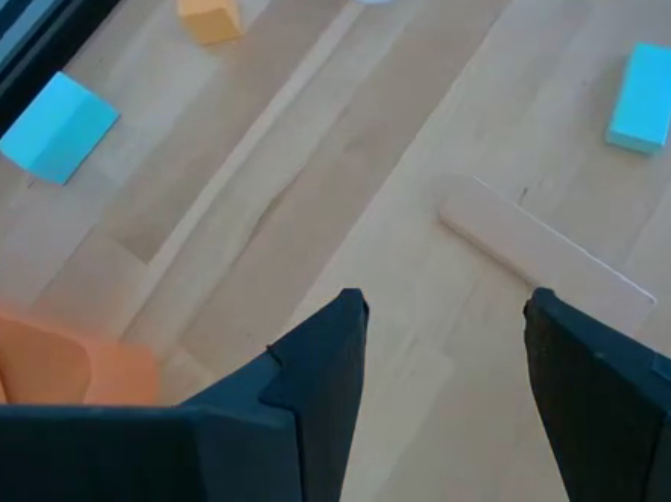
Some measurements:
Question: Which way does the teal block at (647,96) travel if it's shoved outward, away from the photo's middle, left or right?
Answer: Right

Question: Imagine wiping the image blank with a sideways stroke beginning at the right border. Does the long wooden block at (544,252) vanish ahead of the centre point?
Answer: Yes

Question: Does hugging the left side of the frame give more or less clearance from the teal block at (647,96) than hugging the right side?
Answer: More

